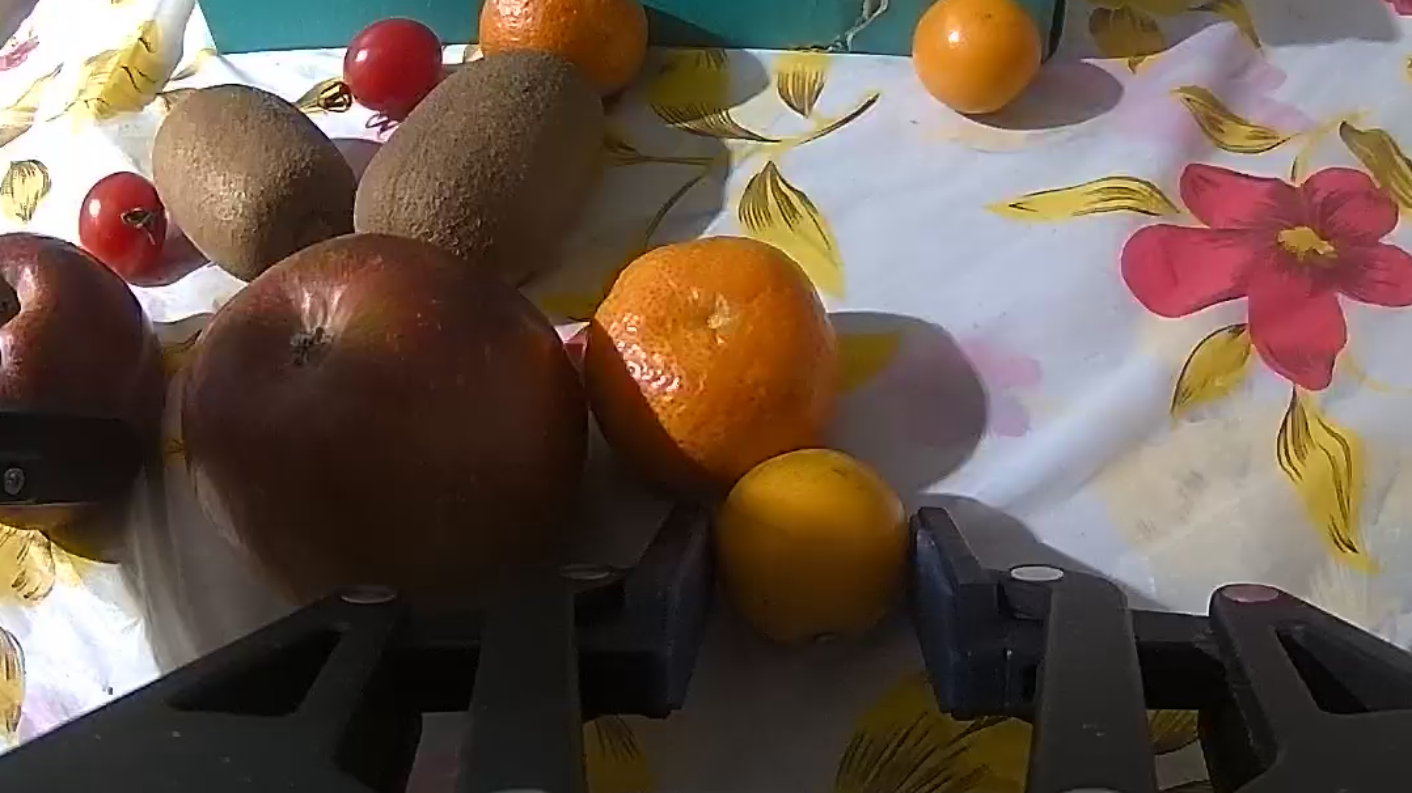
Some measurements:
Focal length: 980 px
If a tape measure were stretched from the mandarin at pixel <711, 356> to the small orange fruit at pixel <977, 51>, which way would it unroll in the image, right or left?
right
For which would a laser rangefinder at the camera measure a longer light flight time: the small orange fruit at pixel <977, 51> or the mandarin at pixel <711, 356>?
the small orange fruit
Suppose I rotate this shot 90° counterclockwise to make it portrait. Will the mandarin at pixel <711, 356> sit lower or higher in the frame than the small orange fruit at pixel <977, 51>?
lower
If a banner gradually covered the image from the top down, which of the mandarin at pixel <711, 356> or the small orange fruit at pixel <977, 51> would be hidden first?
the small orange fruit
